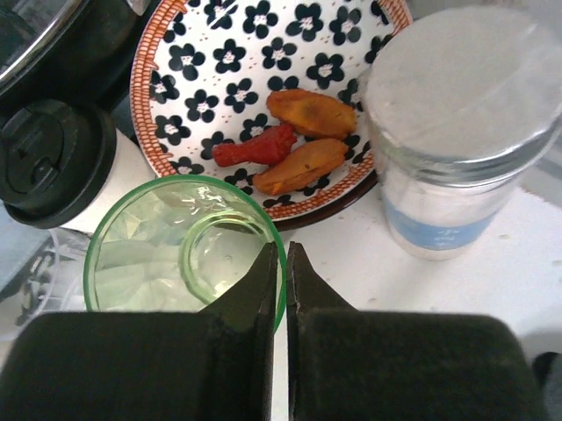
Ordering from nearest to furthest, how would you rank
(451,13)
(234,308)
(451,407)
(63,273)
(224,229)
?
(451,407)
(234,308)
(451,13)
(224,229)
(63,273)

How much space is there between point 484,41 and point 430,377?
106 mm

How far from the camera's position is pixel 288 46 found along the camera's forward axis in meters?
0.258

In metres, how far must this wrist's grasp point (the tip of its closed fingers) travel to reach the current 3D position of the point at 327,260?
0.101

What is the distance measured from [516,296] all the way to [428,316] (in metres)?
0.211

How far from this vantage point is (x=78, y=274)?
0.300 m

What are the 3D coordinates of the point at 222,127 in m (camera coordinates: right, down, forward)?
(-0.047, -0.065, 0.264)

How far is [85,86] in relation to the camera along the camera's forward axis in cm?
25.3

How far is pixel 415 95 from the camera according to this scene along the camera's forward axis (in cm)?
10.1

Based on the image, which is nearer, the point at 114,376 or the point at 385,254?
the point at 114,376

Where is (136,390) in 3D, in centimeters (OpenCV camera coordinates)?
(-1.3, 1.5, 2.9)

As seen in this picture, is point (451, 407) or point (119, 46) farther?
point (119, 46)

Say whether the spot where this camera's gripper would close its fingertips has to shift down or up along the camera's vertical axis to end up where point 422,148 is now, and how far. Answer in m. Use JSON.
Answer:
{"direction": "up", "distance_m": 0.036}

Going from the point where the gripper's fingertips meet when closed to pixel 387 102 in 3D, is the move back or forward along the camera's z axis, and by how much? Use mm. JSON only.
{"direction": "back", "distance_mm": 46}

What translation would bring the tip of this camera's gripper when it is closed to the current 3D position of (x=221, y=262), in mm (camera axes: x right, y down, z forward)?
(-24, 6, 17)

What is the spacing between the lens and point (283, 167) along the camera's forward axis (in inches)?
8.95

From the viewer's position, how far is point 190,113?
26.8 centimetres

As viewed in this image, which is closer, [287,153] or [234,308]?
[234,308]

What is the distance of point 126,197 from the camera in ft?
0.466

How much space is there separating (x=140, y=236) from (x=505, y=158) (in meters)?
0.138

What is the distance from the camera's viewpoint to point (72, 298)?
0.291 m

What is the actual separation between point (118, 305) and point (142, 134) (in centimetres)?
14.6

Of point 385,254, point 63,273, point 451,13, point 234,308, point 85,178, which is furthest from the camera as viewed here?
point 63,273

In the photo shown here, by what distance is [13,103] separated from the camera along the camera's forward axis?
0.228 metres

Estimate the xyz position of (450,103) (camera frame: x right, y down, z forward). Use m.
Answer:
(0.047, -0.031, 0.097)

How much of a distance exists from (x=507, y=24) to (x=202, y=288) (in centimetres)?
15.1

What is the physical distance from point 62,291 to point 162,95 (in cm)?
18.4
